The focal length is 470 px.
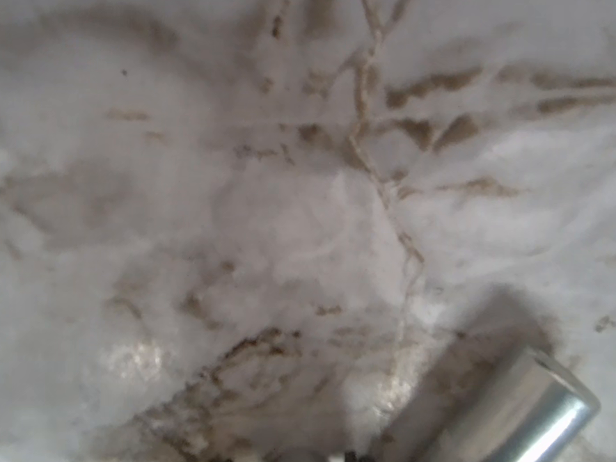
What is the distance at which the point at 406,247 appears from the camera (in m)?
0.091

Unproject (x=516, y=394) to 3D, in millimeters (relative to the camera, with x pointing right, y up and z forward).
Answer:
(38, -28, 88)

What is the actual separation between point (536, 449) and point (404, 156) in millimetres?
56

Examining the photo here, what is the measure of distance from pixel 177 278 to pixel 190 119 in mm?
29

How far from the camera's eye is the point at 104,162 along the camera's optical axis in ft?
0.277

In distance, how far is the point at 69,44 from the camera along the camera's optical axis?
7.9 cm

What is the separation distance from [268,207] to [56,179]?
0.129 ft

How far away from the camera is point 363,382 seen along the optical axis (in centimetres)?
9.9

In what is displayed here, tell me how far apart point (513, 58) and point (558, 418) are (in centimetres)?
6.1

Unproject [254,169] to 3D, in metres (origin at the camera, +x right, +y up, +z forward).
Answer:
(-0.010, 0.011, 0.086)

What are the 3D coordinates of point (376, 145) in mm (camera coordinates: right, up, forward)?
(12, 15, 86)

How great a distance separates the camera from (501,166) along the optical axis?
0.288 ft

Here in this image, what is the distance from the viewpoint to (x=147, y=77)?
0.265 ft

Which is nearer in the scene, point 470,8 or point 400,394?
point 470,8

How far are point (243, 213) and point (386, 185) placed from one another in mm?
27

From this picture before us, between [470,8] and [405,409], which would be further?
[405,409]

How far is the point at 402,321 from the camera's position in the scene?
3.77 inches

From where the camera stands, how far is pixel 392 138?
0.281ft

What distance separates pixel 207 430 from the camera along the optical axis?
101 mm
